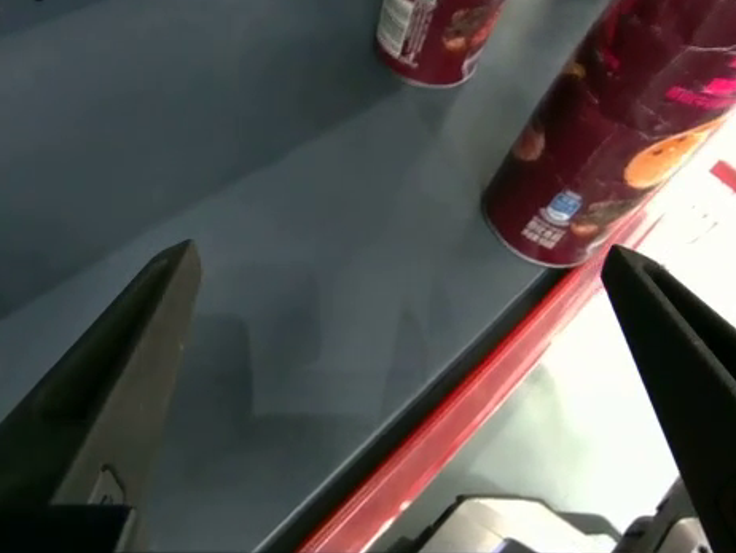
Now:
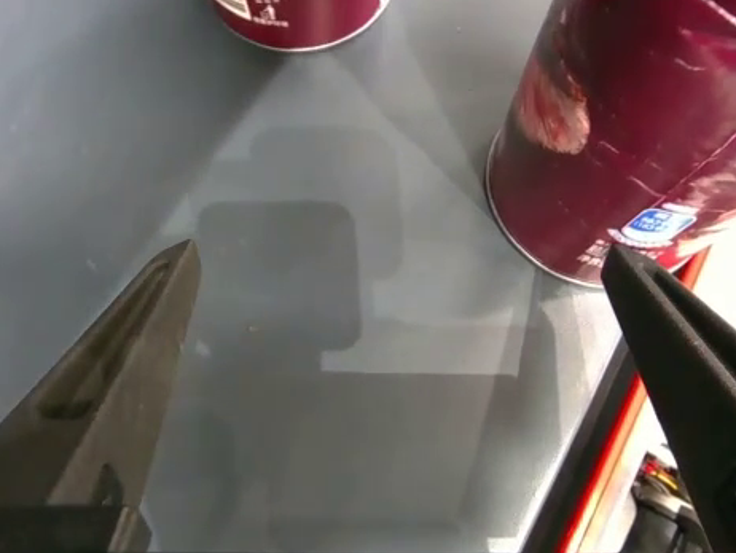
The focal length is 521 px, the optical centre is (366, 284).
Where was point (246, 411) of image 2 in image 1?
[348, 211]
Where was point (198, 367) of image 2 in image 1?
[326, 183]
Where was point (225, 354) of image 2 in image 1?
[343, 183]
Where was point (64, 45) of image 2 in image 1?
[285, 17]
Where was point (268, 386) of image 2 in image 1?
[364, 204]
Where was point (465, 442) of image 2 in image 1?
[463, 262]
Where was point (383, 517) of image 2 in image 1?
[411, 278]
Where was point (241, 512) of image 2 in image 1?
[333, 253]
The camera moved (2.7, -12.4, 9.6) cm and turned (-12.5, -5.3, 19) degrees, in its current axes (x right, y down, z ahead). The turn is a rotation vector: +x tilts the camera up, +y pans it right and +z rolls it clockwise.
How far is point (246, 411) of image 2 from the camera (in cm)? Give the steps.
In image 1: (348, 211)
Lens distortion: small
With the camera's turn undone = (348, 211) rotated by (12.5, 5.3, -19) degrees = (352, 94)
Shift in y = 94 - 411 = -317 px
Pixels from centre = 94 - 284 = -190 px
Depth = (focal length · move down - pixels from centre · move ahead) / shift = (521 · (-12.4) - (-190) · 9.6) / (-317) = (-6460.4 - (-1824)) / (-317) = -4636.4 / (-317) = 14.6 cm
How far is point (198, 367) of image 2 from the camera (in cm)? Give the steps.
In image 1: (326, 183)
Lens distortion: small
With the camera's turn undone = (326, 183) rotated by (12.5, 5.3, -19) degrees = (320, 73)
Shift in y = 73 - 367 = -294 px
Pixels from centre = 73 - 284 = -211 px
Depth = (focal length · move down - pixels from centre · move ahead) / shift = (521 · (-12.4) - (-211) · 9.6) / (-294) = (-6460.4 - (-2025.6)) / (-294) = -4434.8 / (-294) = 15.1 cm
